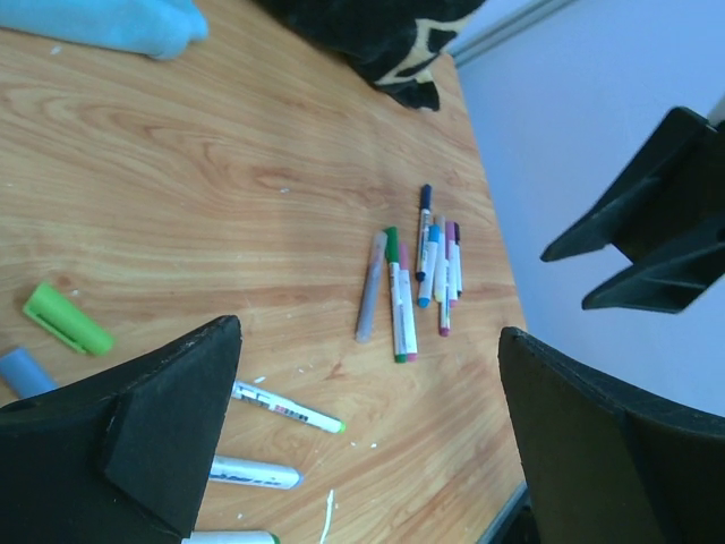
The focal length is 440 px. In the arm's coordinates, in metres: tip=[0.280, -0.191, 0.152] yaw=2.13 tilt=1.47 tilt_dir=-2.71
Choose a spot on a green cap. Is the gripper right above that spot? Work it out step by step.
Green cap: pixel (49, 308)
Going straight down, the gripper lands at: (151, 396)
Gap right in the picture ≈ -0.061 m
Gap up in the picture ≈ 0.023 m
Picture right, in the arm's axes = (cos(yaw), sin(yaw)) = (cos(2.13), sin(2.13)) = (-0.531, 0.848)
Picture up, in the arm's axes = (-sin(yaw), cos(yaw)) = (-0.848, -0.531)
Move = gap right × picture right + gap up × picture up = -0.061 × (-0.531, 0.848) + 0.023 × (-0.848, -0.531) = (0.013, -0.064) m
New position = tip + move = (0.280, -0.191) + (0.013, -0.064) = (0.293, -0.255) m
Distance to move = √(0.013² + (-0.064)²) = 0.065 m
Lined up (within 0.02 m)? 0.065 ≥ 0.02, so no
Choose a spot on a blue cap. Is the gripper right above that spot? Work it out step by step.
Blue cap: pixel (426, 189)
Going straight down, the gripper lands at: (151, 396)
Gap right in the picture ≈ 0.262 m
Gap up in the picture ≈ 0.317 m
Picture right, in the arm's axes = (cos(yaw), sin(yaw)) = (cos(2.13), sin(2.13)) = (-0.531, 0.848)
Picture up, in the arm's axes = (-sin(yaw), cos(yaw)) = (-0.848, -0.531)
Move = gap right × picture right + gap up × picture up = 0.262 × (-0.531, 0.848) + 0.317 × (-0.848, -0.531) = (-0.408, 0.054) m
New position = tip + move = (0.280, -0.191) + (-0.408, 0.054) = (-0.128, -0.137) m
Distance to move = √((-0.408)² + 0.054²) = 0.412 m
Lined up (within 0.02 m)? 0.412 ≥ 0.02, so no
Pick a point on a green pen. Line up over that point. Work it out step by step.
Green pen: pixel (391, 252)
Going straight down, the gripper lands at: (151, 396)
Gap right in the picture ≈ 0.195 m
Gap up in the picture ≈ 0.189 m
Picture right, in the arm's axes = (cos(yaw), sin(yaw)) = (cos(2.13), sin(2.13)) = (-0.531, 0.848)
Picture up, in the arm's axes = (-sin(yaw), cos(yaw)) = (-0.848, -0.531)
Move = gap right × picture right + gap up × picture up = 0.195 × (-0.531, 0.848) + 0.189 × (-0.848, -0.531) = (-0.264, 0.065) m
New position = tip + move = (0.280, -0.191) + (-0.264, 0.065) = (0.016, -0.126) m
Distance to move = √((-0.264)² + 0.065²) = 0.272 m
Lined up to begin with (within 0.02 m)? 0.272 ≥ 0.02, so no
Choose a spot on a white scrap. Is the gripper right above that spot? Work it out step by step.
White scrap: pixel (331, 498)
Going straight down, the gripper lands at: (151, 396)
Gap right in the picture ≈ 0.145 m
Gap up in the picture ≈ -0.038 m
Picture right, in the arm's axes = (cos(yaw), sin(yaw)) = (cos(2.13), sin(2.13)) = (-0.531, 0.848)
Picture up, in the arm's axes = (-sin(yaw), cos(yaw)) = (-0.848, -0.531)
Move = gap right × picture right + gap up × picture up = 0.145 × (-0.531, 0.848) + (-0.038) × (-0.848, -0.531) = (-0.045, 0.143) m
New position = tip + move = (0.280, -0.191) + (-0.045, 0.143) = (0.235, -0.048) m
Distance to move = √((-0.045)² + 0.143²) = 0.150 m
Lined up (within 0.02 m)? 0.150 ≥ 0.02, so no
